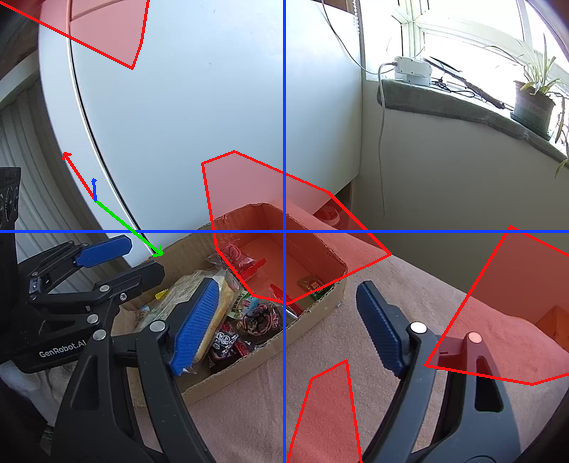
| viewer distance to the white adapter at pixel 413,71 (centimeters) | 41 |
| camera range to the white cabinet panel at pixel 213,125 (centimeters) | 27 |
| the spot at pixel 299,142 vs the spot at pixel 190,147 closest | spot at pixel 190,147 |
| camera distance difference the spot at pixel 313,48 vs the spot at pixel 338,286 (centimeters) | 13 |
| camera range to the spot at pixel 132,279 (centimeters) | 11 |
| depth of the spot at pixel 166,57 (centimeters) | 17 |
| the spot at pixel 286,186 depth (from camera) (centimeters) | 44 |
